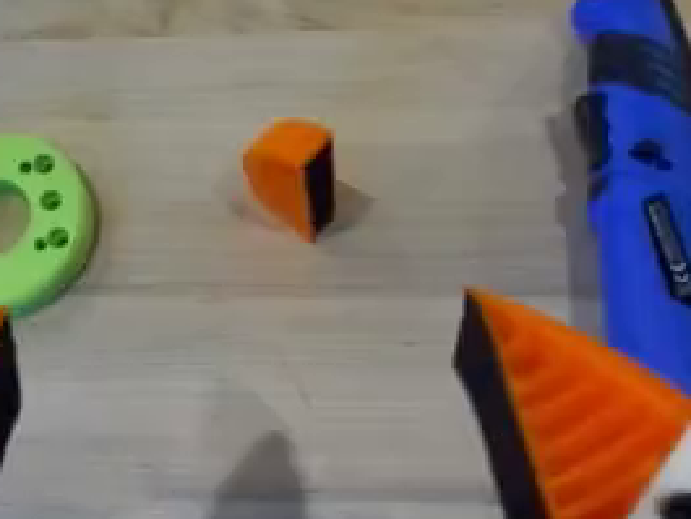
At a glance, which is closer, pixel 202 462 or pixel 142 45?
pixel 202 462

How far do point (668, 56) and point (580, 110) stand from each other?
0.042m

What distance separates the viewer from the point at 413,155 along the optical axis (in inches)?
18.01

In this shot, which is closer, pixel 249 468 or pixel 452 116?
pixel 249 468

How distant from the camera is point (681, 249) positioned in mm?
396

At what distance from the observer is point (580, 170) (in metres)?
0.454

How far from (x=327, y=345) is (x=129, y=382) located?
0.299 feet

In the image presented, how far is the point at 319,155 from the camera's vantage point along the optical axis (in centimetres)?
36.7

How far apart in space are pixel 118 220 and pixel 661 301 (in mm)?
240

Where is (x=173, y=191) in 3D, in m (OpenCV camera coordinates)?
(-0.083, -0.033, 0.453)

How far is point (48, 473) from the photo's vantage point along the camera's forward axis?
0.413 meters

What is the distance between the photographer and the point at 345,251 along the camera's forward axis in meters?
0.444

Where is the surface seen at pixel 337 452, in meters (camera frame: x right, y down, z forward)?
(-0.004, 0.083, 0.417)

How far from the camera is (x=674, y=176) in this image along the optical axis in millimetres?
410

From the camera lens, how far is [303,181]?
1.220ft

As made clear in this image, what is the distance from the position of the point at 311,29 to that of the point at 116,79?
0.102 m

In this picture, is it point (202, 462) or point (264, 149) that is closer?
point (264, 149)
